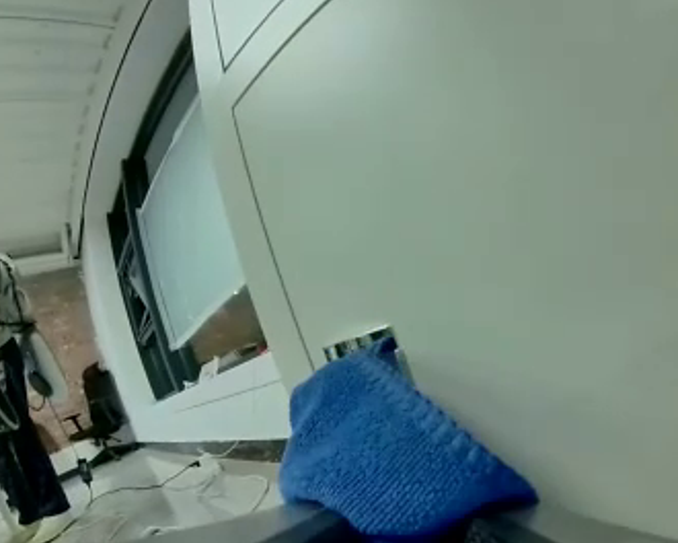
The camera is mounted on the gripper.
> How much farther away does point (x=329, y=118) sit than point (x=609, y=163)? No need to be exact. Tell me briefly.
by 0.07 metres
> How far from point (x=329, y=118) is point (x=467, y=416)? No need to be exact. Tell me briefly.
roughly 0.13 metres
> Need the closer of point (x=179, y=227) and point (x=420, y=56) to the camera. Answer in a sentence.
Point (x=420, y=56) is nearer the lens.
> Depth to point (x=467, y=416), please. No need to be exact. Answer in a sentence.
I'd estimate 0.10 metres.
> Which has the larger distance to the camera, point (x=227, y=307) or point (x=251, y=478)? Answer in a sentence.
That would be point (x=227, y=307).
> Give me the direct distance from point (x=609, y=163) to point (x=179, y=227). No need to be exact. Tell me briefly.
approx 2.45 metres
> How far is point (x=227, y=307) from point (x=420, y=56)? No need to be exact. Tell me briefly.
~2.04 metres
